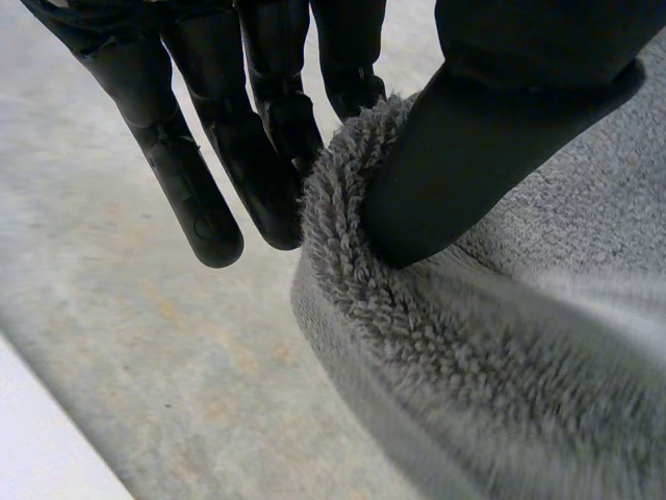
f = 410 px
What is the distance between point (299, 411) and point (105, 311), measured point to point?
A. 37.2 cm
B. 72.0 cm
Answer: A
What is the distance between point (82, 205) and point (180, 344), measured point to point?
A. 45.4 cm
B. 67.1 cm
C. 30.7 cm
D. 99.1 cm
Answer: C
What is the distance between point (39, 167) and point (297, 359), measured point to point?
A. 58.2 cm
B. 98.8 cm
C. 167.6 cm
Answer: A
Give me the range from the camera to point (297, 359).
A. 70.3 cm
B. 120.5 cm
Answer: A
Say the depth of point (39, 167).
A. 127.0 cm
B. 73.4 cm
Answer: B
depth from camera for point (82, 205)
A. 72.6 cm
B. 34.4 cm
Answer: A
What is the depth value of point (306, 390)?
A. 30.9 cm
B. 69.6 cm
C. 20.6 cm
D. 46.4 cm
Answer: B
What distance is point (180, 344) from the camera at?
A. 106.5 cm
B. 69.3 cm
Answer: B
